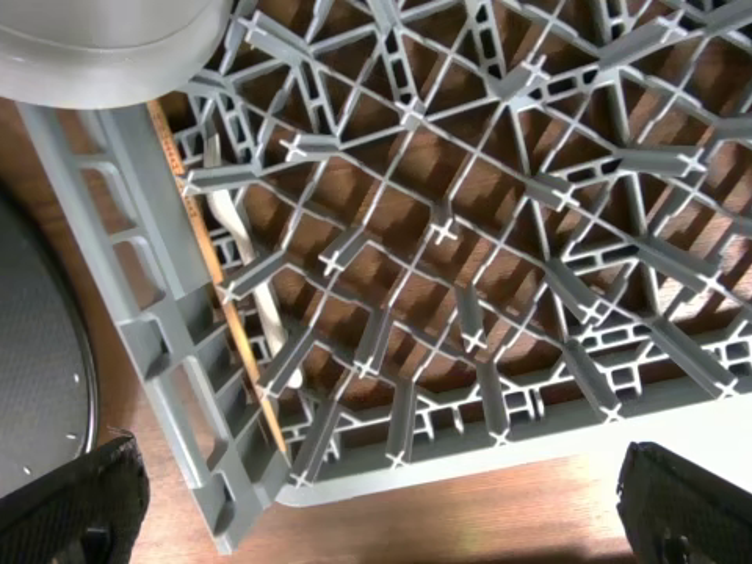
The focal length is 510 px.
Q: How far must I translate sideways so my jaws align with the grey rack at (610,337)?
1. right by 13.6 centimeters
2. left by 13.6 centimeters
A: 1
